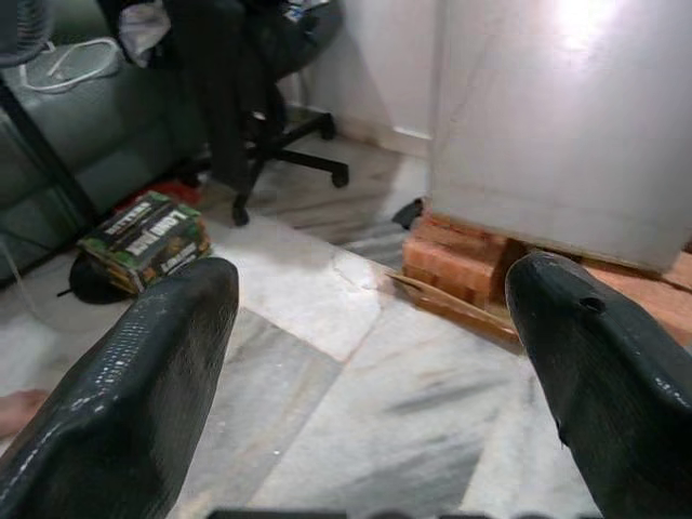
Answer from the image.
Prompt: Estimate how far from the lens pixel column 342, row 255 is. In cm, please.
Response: 114.6 centimeters

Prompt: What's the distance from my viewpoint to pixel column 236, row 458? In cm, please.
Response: 81.0 centimeters

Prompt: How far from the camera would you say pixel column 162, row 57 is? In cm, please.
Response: 98.4 centimeters

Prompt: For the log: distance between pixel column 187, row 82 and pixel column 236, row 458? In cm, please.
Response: 79.2 centimeters

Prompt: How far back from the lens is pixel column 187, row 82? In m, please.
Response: 0.973 meters

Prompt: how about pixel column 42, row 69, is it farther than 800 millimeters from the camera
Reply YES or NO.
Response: YES

